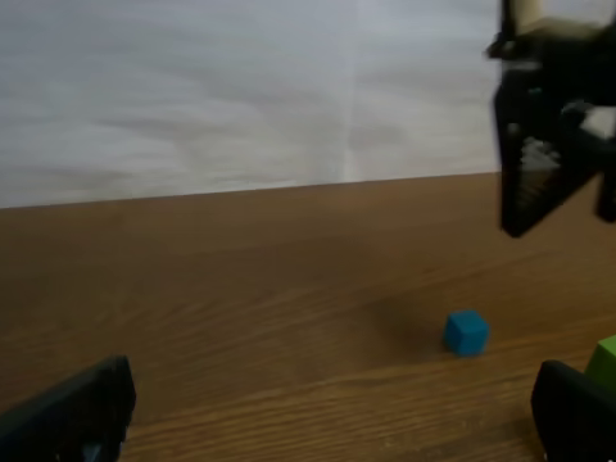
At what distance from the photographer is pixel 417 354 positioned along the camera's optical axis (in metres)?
0.354

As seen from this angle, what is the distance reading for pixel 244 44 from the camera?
1.809ft

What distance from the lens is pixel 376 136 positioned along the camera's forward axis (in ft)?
2.188

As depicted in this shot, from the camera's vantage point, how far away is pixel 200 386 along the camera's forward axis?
0.321 m

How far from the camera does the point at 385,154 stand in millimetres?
688

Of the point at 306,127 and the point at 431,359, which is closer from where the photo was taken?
the point at 431,359

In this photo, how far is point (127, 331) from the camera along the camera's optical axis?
37.2 cm

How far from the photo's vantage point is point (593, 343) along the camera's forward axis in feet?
1.209

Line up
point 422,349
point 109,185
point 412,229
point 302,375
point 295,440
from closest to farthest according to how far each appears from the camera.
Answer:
1. point 295,440
2. point 302,375
3. point 422,349
4. point 412,229
5. point 109,185

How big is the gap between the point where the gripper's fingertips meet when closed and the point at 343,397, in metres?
0.237

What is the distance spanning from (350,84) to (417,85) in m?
0.111

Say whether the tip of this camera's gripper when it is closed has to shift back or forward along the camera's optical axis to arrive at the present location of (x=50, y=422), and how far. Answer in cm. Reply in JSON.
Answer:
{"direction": "back", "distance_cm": 2.2}

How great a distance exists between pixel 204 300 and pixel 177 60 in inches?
12.65

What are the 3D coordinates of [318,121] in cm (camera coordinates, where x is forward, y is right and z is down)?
(63.0, 1.8, -16.6)

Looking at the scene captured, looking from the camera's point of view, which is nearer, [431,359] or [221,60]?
[431,359]

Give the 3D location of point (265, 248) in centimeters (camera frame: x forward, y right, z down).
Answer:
(50.2, -5.0, 2.1)

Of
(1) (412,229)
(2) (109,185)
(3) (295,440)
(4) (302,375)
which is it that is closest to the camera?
(3) (295,440)

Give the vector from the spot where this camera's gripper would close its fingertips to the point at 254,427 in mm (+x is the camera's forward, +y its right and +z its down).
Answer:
(195, -42, 101)

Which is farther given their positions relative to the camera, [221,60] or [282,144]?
[282,144]

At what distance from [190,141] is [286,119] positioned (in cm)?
14.1

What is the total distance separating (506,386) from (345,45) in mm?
478

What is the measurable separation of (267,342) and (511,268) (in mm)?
300

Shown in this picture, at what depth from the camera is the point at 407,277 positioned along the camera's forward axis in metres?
0.454

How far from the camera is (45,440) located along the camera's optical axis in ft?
0.240

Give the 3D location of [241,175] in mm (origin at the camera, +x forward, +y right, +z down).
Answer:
(642, -100, -85)

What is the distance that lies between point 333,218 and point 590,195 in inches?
18.31

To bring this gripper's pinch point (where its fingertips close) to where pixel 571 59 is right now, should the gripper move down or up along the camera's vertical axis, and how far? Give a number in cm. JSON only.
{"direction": "up", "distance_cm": 11.9}
